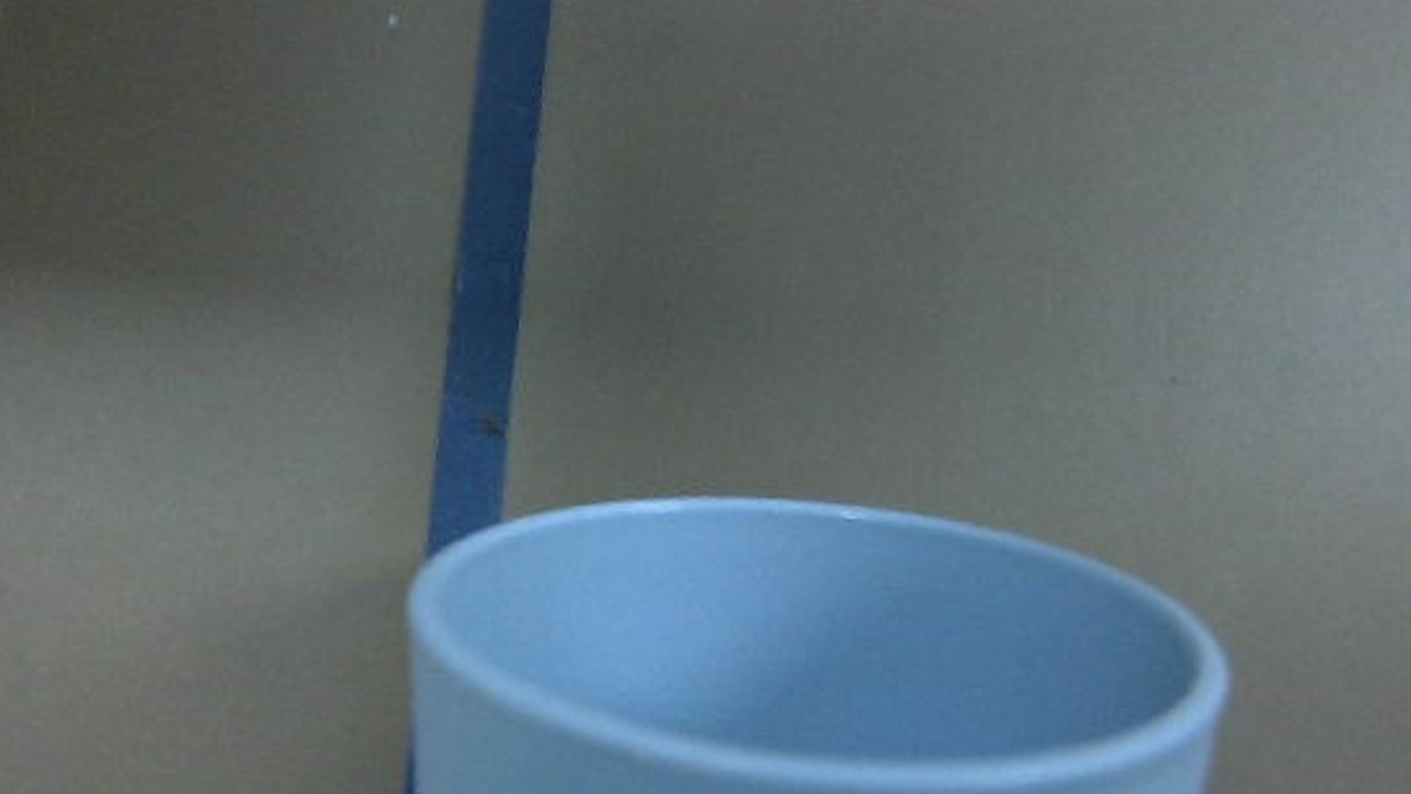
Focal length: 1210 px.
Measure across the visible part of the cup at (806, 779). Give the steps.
Physical size ~ 10.1 cm
Endpoints: (413, 779), (1207, 779)
Apparent size = 1207 - 413 = 794 px
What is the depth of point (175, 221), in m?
0.18
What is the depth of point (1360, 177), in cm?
20.3
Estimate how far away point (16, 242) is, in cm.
17.7
